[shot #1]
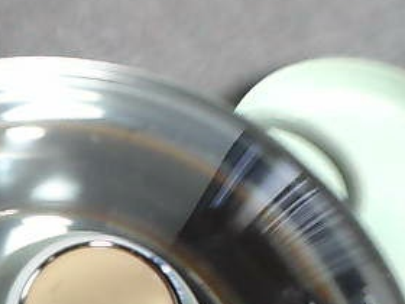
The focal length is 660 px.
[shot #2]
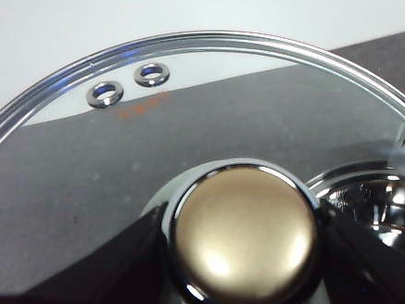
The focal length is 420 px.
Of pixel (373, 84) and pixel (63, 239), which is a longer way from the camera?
Pixel (63, 239) is further away.
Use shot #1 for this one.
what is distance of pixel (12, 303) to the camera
The camera is 6.1 in from pixel (12, 303).
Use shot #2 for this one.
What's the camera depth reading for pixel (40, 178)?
Estimated at 29.4 in.
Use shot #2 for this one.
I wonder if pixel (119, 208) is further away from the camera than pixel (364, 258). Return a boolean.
true
